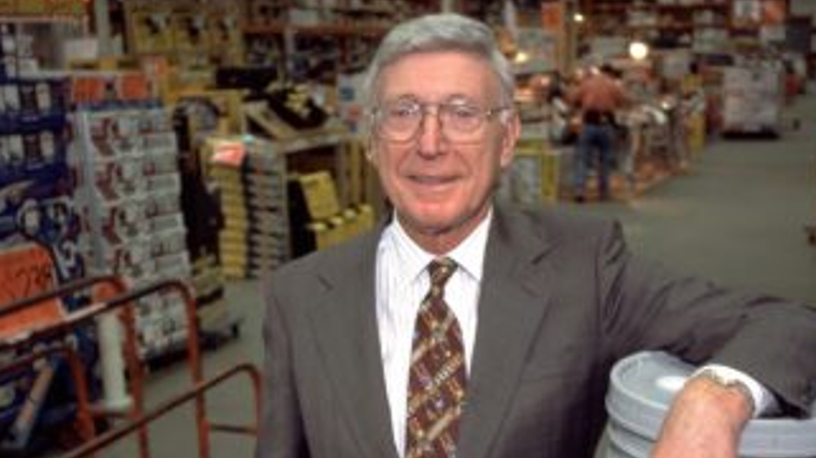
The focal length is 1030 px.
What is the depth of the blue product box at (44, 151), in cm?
549.2
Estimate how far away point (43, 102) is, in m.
5.45
